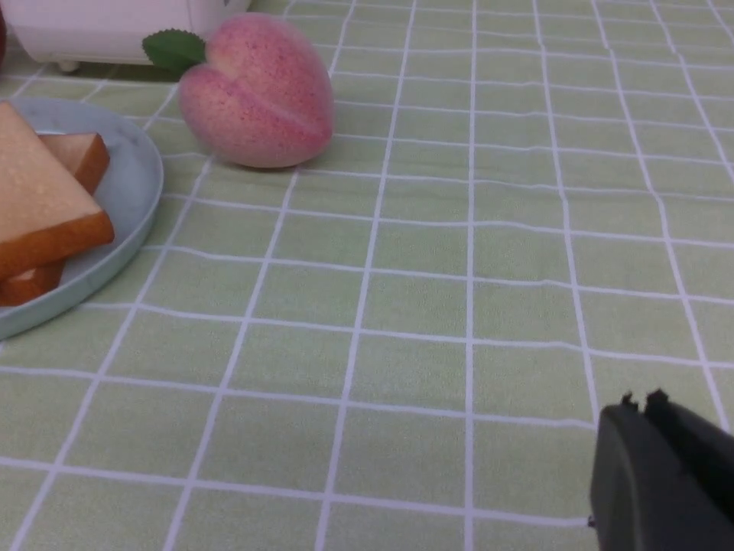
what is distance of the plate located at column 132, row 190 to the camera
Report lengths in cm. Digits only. 35.6
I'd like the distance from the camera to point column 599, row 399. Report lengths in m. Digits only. 0.265
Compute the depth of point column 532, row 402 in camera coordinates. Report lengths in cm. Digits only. 26.4
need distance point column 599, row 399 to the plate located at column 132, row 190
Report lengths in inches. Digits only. 9.7
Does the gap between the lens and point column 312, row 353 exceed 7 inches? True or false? True
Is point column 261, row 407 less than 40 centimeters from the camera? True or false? True
